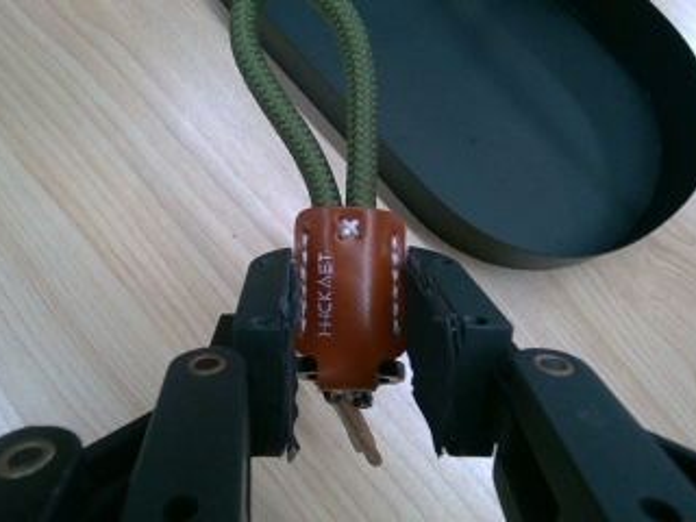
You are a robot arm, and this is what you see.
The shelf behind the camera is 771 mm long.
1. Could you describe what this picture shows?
A dark two-jawed gripper holds a stitched brown leather item with a green cord loop, near a dark tray with a rounded end.
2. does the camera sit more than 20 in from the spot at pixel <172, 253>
No.
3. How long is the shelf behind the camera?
The shelf is 771 mm long.
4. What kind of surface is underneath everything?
It is a light surface with a wood-grain look.
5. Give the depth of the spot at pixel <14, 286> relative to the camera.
7.9 in.
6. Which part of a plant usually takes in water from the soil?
The roots
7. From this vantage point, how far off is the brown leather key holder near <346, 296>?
3.8 in.
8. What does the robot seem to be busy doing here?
Gripping and moving a small item
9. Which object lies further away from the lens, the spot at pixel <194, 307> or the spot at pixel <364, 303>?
The spot at pixel <194, 307>.
